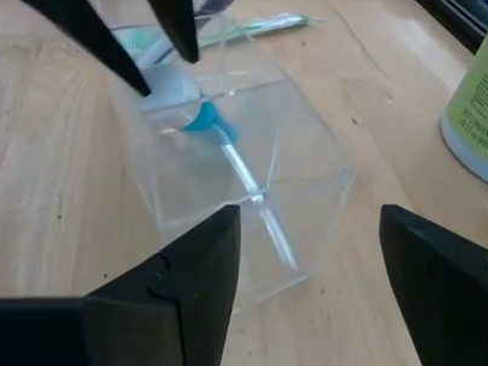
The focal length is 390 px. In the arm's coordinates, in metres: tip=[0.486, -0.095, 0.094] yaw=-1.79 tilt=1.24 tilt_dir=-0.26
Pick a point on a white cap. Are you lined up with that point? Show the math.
White cap: at (168, 87)
Where the gripper would land if lowered vertically: (276, 351)
Error right in the picture ≈ -0.053 m
Error up in the picture ≈ 0.069 m
Picture right, in the arm's axes = (cos(yaw), sin(yaw)) = (cos(-1.79), sin(-1.79)) = (-0.217, -0.976)
Picture up, in the arm's axes = (-sin(yaw), cos(yaw)) = (0.976, -0.217)
Move = error right × picture right + error up × picture up = -0.053 × (-0.217, -0.976) + 0.069 × (0.976, -0.217) = (0.079, 0.037) m
Target = tip + move = (0.486, -0.095) + (0.079, 0.037) = (0.565, -0.058) m
Length of the move = √(0.079² + 0.037²) = 0.087 m
Lined up (within 0.02 m)? 0.087 ≥ 0.02, so no
